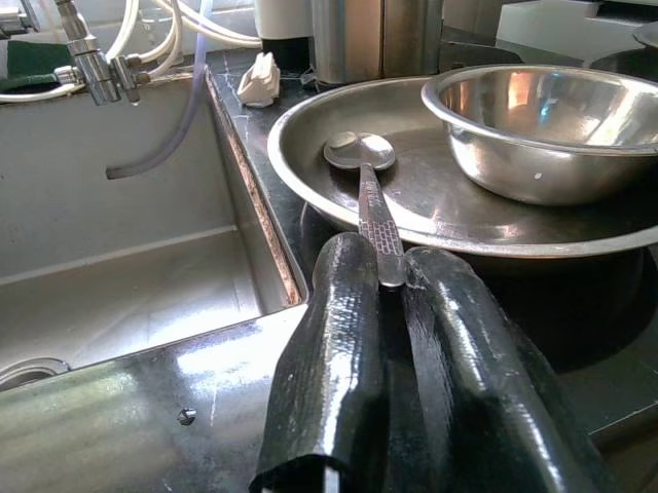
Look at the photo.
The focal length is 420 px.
- Work out how far the spot at [242, 421] is from the camera's viewpoint.
A: 5 inches
B: 10 inches
- A: 5 inches
- i need the depth for the steel bowl at [544, 128]
A: 9 inches
B: 5 inches
- A: 9 inches
- What's nearer the camera in this picture, the wide steel plate at [463, 210] or the spot at [346, 60]?
A: the wide steel plate at [463, 210]
B: the spot at [346, 60]
- A: the wide steel plate at [463, 210]
